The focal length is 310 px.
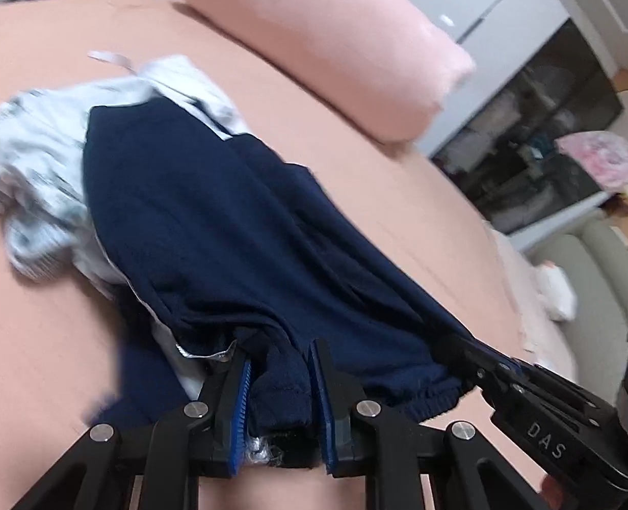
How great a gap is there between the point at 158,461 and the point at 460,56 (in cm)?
82.2

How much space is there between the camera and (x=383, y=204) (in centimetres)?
46.8

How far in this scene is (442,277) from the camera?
469 mm

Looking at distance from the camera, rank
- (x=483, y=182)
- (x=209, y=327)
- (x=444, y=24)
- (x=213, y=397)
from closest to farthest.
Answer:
(x=213, y=397) → (x=209, y=327) → (x=444, y=24) → (x=483, y=182)

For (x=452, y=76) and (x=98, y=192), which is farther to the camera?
(x=452, y=76)

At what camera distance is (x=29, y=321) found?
105 millimetres

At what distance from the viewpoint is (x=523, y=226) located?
1.830 meters

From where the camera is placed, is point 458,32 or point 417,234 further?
point 458,32

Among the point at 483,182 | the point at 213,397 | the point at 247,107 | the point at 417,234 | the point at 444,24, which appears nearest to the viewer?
the point at 213,397

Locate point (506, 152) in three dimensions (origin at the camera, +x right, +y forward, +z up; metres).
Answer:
(1.215, 1.609, 0.640)

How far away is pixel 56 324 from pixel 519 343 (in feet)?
2.796

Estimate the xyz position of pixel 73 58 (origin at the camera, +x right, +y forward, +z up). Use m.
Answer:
(-0.275, 0.232, 0.243)

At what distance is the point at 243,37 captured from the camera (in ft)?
1.984

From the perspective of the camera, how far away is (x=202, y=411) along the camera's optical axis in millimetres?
68

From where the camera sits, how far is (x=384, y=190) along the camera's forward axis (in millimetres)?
510

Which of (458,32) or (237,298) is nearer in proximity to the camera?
(237,298)

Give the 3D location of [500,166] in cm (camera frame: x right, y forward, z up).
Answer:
(119.0, 166.9, 56.3)

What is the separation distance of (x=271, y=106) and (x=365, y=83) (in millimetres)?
299

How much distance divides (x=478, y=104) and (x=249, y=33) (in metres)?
1.504

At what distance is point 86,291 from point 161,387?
6.9 centimetres

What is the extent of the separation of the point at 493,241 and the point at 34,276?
1.266 meters

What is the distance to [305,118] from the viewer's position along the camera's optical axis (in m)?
0.490

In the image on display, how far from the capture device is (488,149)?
163.8cm
